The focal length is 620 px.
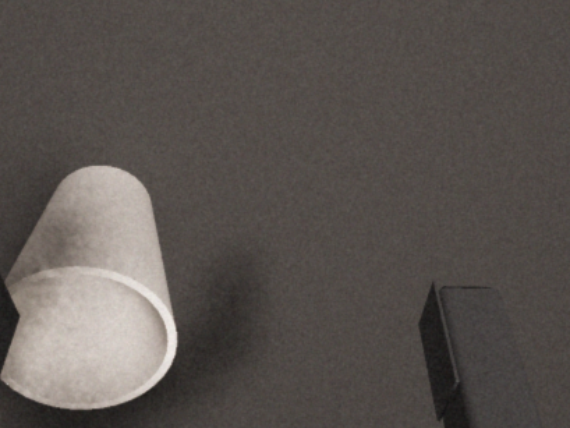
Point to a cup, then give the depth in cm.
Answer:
(91,315), 26.5 cm

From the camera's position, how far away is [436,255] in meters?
0.342

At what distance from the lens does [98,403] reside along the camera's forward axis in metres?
0.232

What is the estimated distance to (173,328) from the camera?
0.719 feet

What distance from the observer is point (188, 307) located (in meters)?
0.333

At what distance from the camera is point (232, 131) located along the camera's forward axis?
0.283 m

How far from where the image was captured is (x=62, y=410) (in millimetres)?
357

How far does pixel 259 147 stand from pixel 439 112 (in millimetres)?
86

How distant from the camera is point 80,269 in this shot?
0.200 metres

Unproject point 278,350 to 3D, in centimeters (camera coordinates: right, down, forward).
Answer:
(-0.4, 7.8, 36.0)

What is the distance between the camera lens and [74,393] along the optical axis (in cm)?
23.4

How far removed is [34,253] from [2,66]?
88 mm

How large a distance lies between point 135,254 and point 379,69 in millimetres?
137

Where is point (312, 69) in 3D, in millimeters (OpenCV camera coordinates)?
(12, -64, 274)
